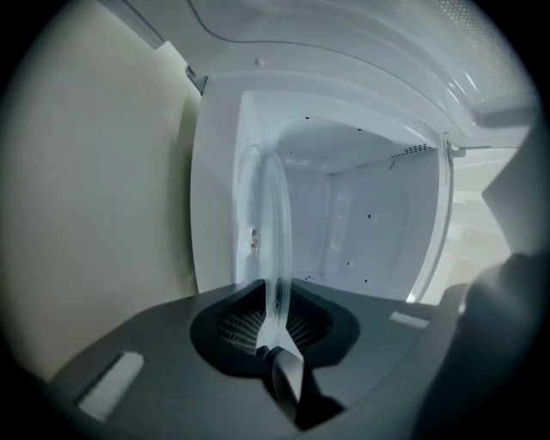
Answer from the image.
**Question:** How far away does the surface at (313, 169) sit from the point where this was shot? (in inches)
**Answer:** about 10.9 inches

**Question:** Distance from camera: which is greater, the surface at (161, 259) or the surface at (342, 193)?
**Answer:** the surface at (342, 193)

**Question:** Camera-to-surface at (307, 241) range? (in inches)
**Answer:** about 12.0 inches

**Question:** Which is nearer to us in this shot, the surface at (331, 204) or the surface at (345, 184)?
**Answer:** the surface at (345, 184)

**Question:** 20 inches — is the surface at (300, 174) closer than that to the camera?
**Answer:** yes

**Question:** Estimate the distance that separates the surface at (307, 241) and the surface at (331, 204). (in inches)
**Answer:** about 4.2 inches

